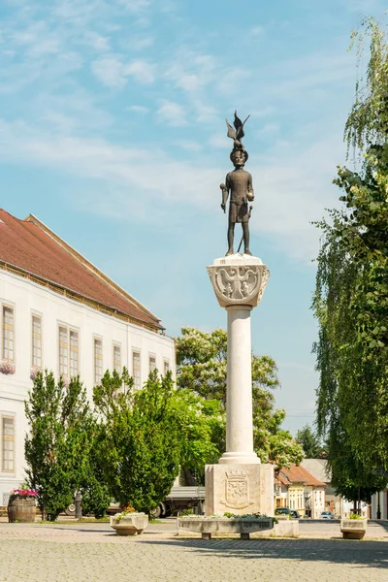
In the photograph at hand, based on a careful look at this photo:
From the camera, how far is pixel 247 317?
96.3ft

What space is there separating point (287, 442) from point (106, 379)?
33.0 metres

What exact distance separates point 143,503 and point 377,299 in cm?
1365

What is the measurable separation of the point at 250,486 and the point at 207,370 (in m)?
45.0

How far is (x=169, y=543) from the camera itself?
25.0m

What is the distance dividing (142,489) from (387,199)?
594 inches

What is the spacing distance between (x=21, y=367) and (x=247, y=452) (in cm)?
1966

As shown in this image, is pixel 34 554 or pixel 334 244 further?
pixel 334 244

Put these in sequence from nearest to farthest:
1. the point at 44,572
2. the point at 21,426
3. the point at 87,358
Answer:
the point at 44,572 < the point at 21,426 < the point at 87,358

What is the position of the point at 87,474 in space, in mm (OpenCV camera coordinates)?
(-3859, 6679, 40812)

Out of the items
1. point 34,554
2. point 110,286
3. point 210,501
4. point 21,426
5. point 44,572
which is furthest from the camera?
point 110,286

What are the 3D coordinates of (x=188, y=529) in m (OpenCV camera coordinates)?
(-0.13, 5.92, 27.92)

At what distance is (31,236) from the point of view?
6000 cm

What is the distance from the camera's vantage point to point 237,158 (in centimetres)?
3108

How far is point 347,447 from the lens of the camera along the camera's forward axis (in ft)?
176

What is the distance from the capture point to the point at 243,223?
3075 cm

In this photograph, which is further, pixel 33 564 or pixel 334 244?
pixel 334 244

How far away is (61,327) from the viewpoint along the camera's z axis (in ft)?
169

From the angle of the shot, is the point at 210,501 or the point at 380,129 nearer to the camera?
the point at 380,129

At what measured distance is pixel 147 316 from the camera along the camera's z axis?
6656 centimetres

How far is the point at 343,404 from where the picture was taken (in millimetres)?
34219

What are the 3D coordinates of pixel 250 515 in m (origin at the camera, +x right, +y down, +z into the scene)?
(1.39, 5.51, 27.58)

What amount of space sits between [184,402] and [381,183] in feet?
128
